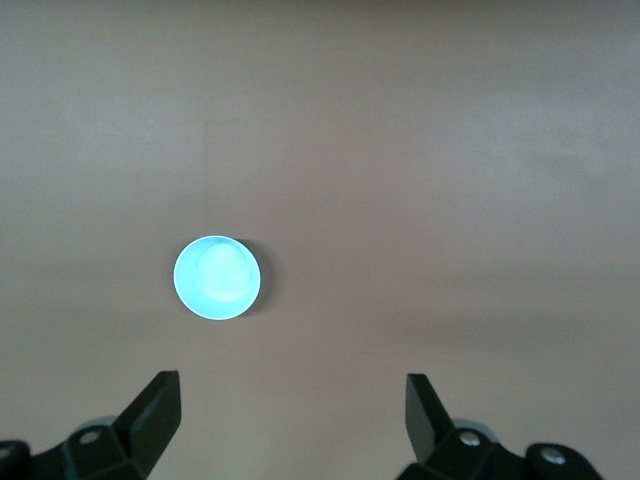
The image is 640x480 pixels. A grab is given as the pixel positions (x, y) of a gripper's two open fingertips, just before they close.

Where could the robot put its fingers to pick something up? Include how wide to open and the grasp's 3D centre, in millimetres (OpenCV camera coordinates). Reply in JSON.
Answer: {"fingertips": [[189, 237], [206, 256]], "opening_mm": 36, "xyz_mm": [-180, 8, 560]}

